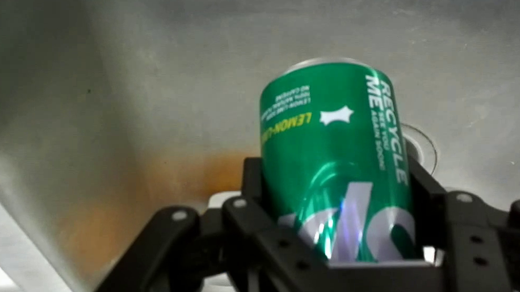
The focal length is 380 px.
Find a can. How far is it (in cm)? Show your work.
Pixel: (327, 141)
Edge pixels: (263, 170), (407, 154)
Span in the image = sqrt((407 - 263)^2 + (170 - 154)^2) = 145 px
Actual span: about 5.3 cm
Distance from the camera = focal length * actual span / span in the image = 380 * 5.3 / 145 = 13.9 cm
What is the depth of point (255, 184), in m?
0.141
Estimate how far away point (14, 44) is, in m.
0.130
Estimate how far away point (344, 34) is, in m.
0.229
